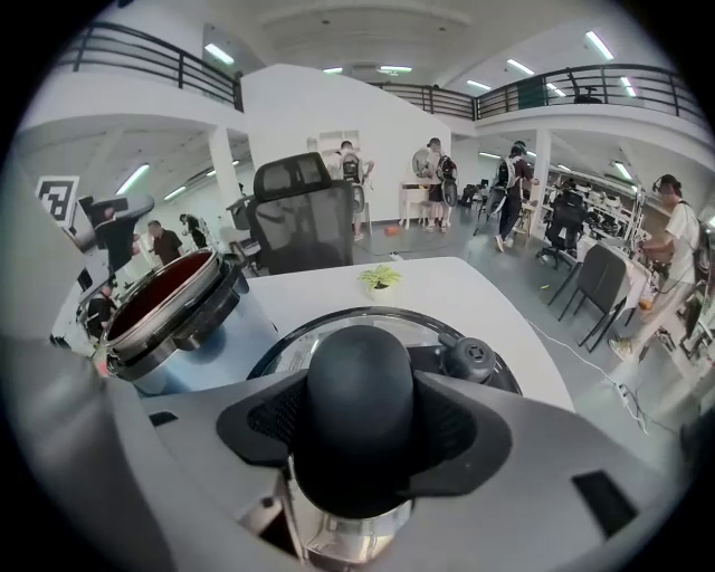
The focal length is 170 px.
### In this picture, how far from the camera is the point at (302, 247) (centimetres)? Number only.
77.1

### How far off is the point at (330, 272) from the point at (399, 432) (centimetres)? Number only.
48.7

### For this image, determine the depth of the point at (420, 181). Report lengths in centimetres. Number only.
303.7

### Pick the nearer of the point at (255, 215) and the point at (370, 198).
point at (255, 215)

### What is the depth value of the point at (399, 432) (centimetres)? Number only.
6.8

### Report the depth value at the point at (359, 384). Report lengths in centimetres. Number only.
7.1

### Camera-to-point at (330, 272) range (centimetres)? Number only.
52.3

